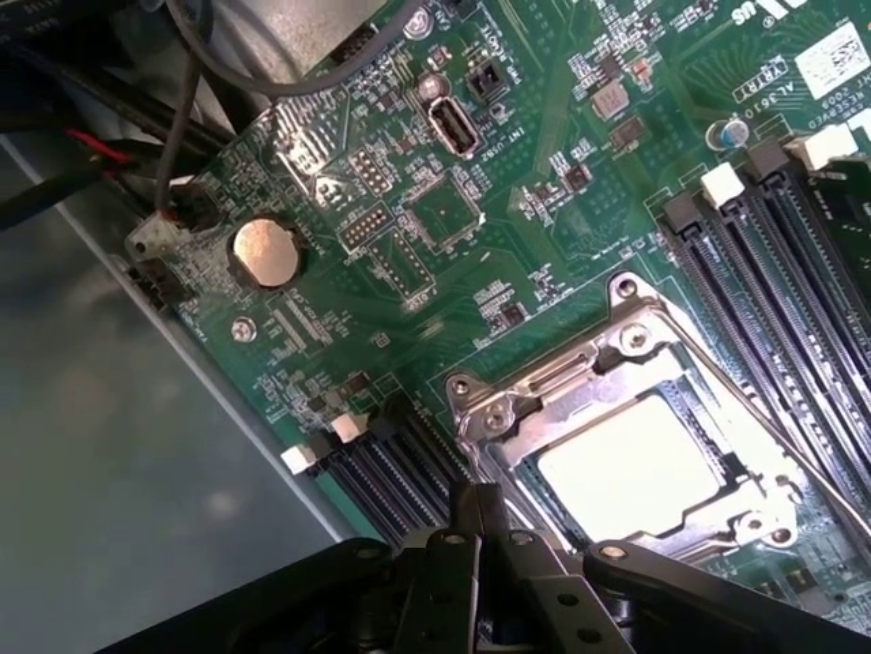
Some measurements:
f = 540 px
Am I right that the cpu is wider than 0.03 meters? Yes
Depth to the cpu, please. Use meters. 0.158 meters
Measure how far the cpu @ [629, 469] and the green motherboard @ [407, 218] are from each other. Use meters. 0.098 meters
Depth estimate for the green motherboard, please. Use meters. 0.152 meters
